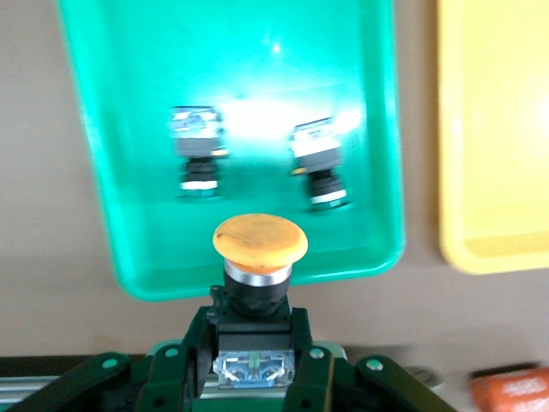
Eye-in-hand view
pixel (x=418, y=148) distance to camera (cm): 29.8
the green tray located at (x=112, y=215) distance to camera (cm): 28.0
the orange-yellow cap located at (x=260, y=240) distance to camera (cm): 13.5
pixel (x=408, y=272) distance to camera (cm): 32.1
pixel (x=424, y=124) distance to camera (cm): 29.4
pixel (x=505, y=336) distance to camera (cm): 33.7
